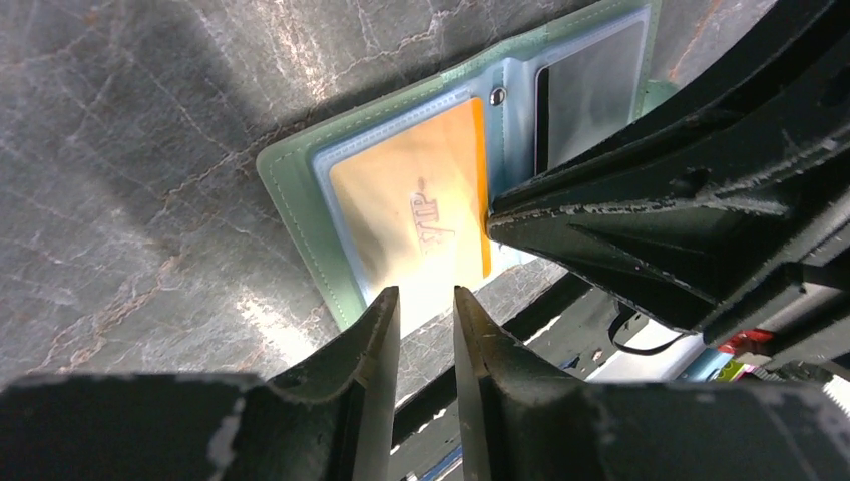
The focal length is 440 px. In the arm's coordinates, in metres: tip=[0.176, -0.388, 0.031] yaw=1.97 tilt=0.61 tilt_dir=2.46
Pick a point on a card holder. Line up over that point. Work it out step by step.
Card holder: at (385, 180)
Where the gripper would land: (400, 268)
Offset right in the image: about -0.006 m
Offset up in the image: about 0.038 m
Image right, in the arm's axes = (cos(yaw), sin(yaw)) = (cos(1.97), sin(1.97)) = (-0.389, 0.921)
Image up, in the arm's axes = (-sin(yaw), cos(yaw)) = (-0.921, -0.389)
Move = offset right * image right + offset up * image up = -0.006 * (-0.389, 0.921) + 0.038 * (-0.921, -0.389) = (-0.033, -0.020) m
New position = tip + move = (0.176, -0.388) + (-0.033, -0.020) = (0.143, -0.408) m
Distance to move = sqrt((-0.033)^2 + (-0.020)^2) = 0.039 m
Lined up before moving (within 0.02 m)? 0.039 >= 0.02, so no
